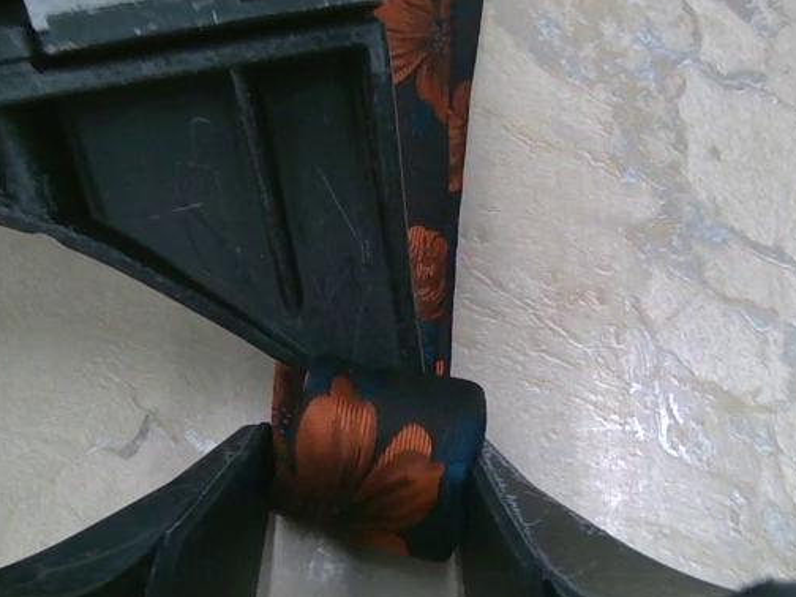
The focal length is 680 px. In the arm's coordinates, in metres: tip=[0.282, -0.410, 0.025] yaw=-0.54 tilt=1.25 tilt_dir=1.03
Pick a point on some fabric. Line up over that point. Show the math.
Fabric: pixel (379, 431)
Where the gripper would land: (361, 443)
Error right in the picture ≈ 0.004 m
Error up in the picture ≈ -0.005 m
Picture right, in the arm's axes = (cos(yaw), sin(yaw)) = (cos(-0.54), sin(-0.54)) = (0.858, -0.514)
Picture up, in the arm's axes = (-sin(yaw), cos(yaw)) = (0.514, 0.858)
Move = error right × picture right + error up × picture up = 0.004 × (0.858, -0.514) + (-0.005) × (0.514, 0.858) = (0.001, -0.006) m
Goal = tip + move = (0.282, -0.410) + (0.001, -0.006) = (0.283, -0.416) m
Length of the move = √(0.001² + (-0.006)²) = 0.006 m
Lined up before moving (within 0.02 m)? 0.006 < 0.02, so yes
